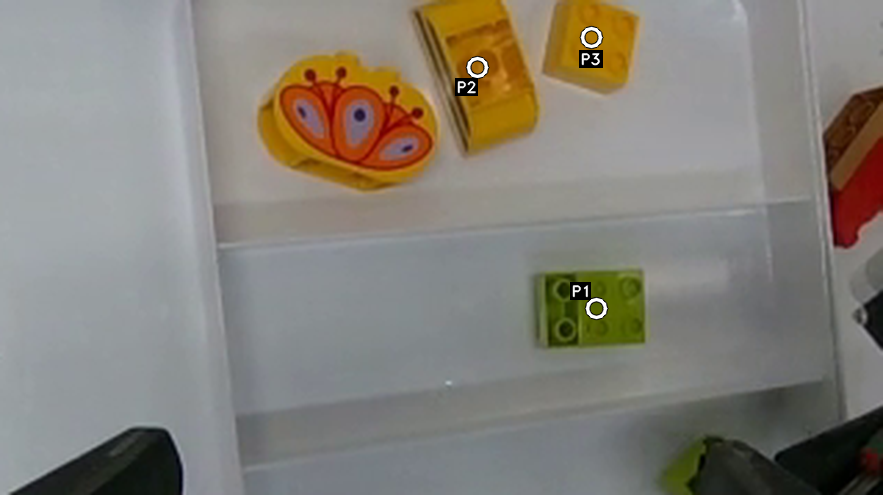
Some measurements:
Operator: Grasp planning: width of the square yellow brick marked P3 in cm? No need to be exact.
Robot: 4cm
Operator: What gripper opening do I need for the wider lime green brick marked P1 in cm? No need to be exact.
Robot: 3cm
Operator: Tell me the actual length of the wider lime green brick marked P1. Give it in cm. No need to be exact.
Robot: 5cm
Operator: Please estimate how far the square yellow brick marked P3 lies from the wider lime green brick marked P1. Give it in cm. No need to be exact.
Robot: 11cm
